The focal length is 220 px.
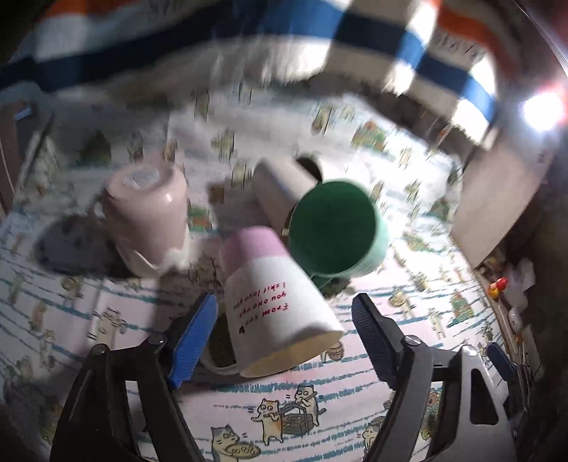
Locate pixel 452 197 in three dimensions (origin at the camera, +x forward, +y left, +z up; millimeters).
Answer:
(431, -439, 102)

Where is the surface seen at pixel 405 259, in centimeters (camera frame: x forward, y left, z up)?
(31.6, -20.0, -3.6)

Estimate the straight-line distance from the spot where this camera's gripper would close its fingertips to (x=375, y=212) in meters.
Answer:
0.099

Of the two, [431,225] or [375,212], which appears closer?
[375,212]

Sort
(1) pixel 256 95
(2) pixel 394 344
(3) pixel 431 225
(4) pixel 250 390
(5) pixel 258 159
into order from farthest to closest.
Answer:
(3) pixel 431 225
(5) pixel 258 159
(1) pixel 256 95
(4) pixel 250 390
(2) pixel 394 344

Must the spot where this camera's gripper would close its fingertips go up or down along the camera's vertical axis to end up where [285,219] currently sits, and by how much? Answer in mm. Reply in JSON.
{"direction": "up", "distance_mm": 55}

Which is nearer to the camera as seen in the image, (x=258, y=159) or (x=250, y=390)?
(x=250, y=390)

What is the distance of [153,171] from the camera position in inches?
6.32

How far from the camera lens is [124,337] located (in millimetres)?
140

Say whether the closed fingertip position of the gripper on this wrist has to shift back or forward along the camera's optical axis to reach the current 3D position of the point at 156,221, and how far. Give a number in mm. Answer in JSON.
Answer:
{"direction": "forward", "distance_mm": 19}

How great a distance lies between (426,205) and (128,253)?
0.580 m

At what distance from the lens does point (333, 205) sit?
212mm

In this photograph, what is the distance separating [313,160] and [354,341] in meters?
0.233

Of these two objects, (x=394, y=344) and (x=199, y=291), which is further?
(x=199, y=291)

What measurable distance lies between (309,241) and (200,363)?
0.504 ft

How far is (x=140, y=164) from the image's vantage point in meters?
0.162

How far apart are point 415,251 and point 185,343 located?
15.08 inches

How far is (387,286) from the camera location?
26.0 centimetres

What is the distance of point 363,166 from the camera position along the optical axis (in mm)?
329

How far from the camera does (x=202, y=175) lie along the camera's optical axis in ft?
1.062

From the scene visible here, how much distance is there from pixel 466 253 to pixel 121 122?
2.499 feet

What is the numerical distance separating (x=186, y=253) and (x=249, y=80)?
0.872 feet

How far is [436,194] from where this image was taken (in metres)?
0.445

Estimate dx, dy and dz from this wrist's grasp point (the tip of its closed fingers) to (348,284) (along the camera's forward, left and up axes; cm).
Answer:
(11.8, -7.8, -2.1)

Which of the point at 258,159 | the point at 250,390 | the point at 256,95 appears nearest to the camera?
the point at 250,390

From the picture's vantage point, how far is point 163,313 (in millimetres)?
169

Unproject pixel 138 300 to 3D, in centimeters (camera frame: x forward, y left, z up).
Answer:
(16.8, 13.7, -6.0)
